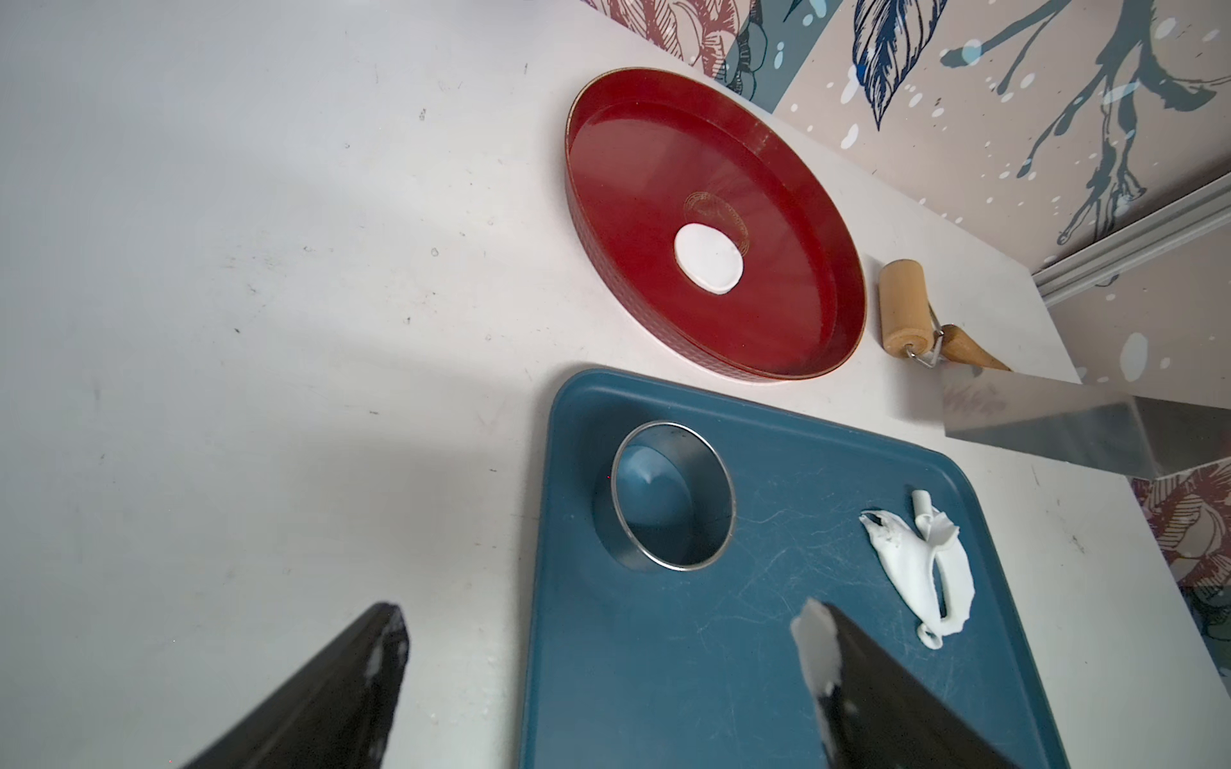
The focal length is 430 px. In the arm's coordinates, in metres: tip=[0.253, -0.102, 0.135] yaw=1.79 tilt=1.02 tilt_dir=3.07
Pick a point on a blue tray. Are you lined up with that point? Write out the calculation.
Blue tray: at (664, 679)
Spot straight below the gripper: (490, 618)
Error right in the image ≈ 0.087 m
Error up in the image ≈ -0.024 m
Image right, in the arm's axes = (cos(yaw), sin(yaw)) = (cos(1.79), sin(1.79)) = (-0.217, 0.976)
Image up, in the arm's axes = (-sin(yaw), cos(yaw)) = (-0.976, -0.217)
Move = error right × image right + error up × image up = 0.087 × (-0.217, 0.976) + (-0.024) × (-0.976, -0.217) = (0.005, 0.090) m
New position = tip + move = (0.253, -0.102) + (0.005, 0.090) = (0.258, -0.012) m
Length of the move = √(0.005² + 0.090²) = 0.090 m
Lined up (within 0.02 m)? 0.090 ≥ 0.02, so no
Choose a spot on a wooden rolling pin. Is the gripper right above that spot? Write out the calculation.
Wooden rolling pin: at (908, 332)
Spot straight below the gripper: (490, 618)
Error right in the image ≈ 0.348 m
Error up in the image ≈ 0.221 m
Image right, in the arm's axes = (cos(yaw), sin(yaw)) = (cos(1.79), sin(1.79)) = (-0.217, 0.976)
Image up, in the arm's axes = (-sin(yaw), cos(yaw)) = (-0.976, -0.217)
Move = error right × image right + error up × image up = 0.348 × (-0.217, 0.976) + 0.221 × (-0.976, -0.217) = (-0.291, 0.292) m
New position = tip + move = (0.253, -0.102) + (-0.291, 0.292) = (-0.038, 0.190) m
Length of the move = √((-0.291)² + 0.292²) = 0.412 m
Lined up (within 0.02 m)? 0.412 ≥ 0.02, so no
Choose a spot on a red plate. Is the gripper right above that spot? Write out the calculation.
Red plate: at (673, 158)
Spot straight below the gripper: (490, 618)
Error right in the image ≈ 0.122 m
Error up in the image ≈ 0.354 m
Image right, in the arm's axes = (cos(yaw), sin(yaw)) = (cos(1.79), sin(1.79)) = (-0.217, 0.976)
Image up, in the arm's axes = (-sin(yaw), cos(yaw)) = (-0.976, -0.217)
Move = error right × image right + error up × image up = 0.122 × (-0.217, 0.976) + 0.354 × (-0.976, -0.217) = (-0.372, 0.042) m
New position = tip + move = (0.253, -0.102) + (-0.372, 0.042) = (-0.119, -0.060) m
Length of the move = √((-0.372)² + 0.042²) = 0.374 m
Lined up (within 0.02 m)? 0.374 ≥ 0.02, so no
